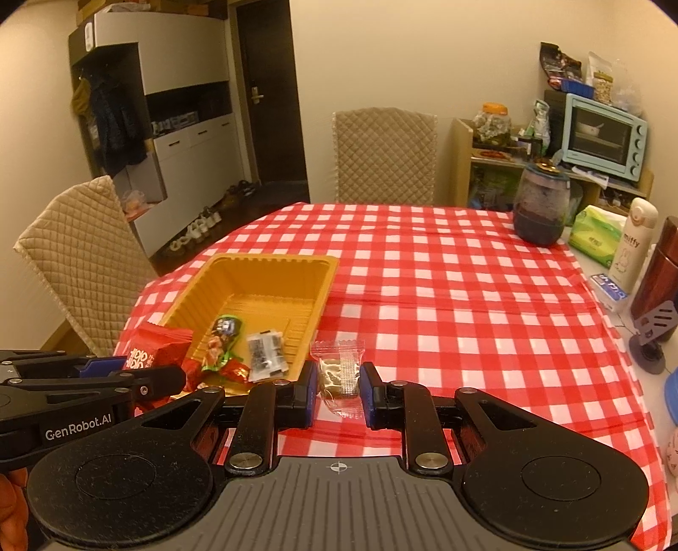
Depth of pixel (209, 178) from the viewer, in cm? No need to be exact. 260 cm
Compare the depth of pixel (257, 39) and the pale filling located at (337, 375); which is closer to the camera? the pale filling located at (337, 375)
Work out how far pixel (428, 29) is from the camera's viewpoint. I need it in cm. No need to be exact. 101 cm
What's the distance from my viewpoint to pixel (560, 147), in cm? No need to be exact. 95 cm
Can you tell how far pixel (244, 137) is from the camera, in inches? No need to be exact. 116 in
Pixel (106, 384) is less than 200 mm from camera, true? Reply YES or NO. YES
